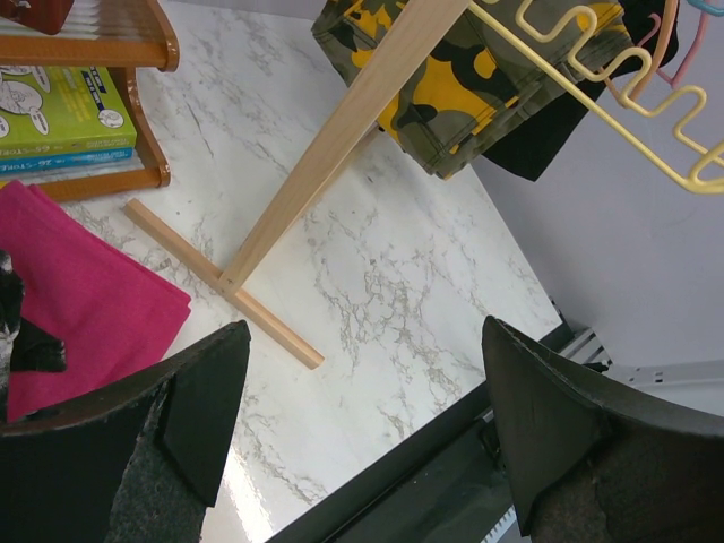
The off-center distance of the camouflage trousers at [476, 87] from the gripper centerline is 11.5 cm right.
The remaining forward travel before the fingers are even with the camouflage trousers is 36.0 cm.
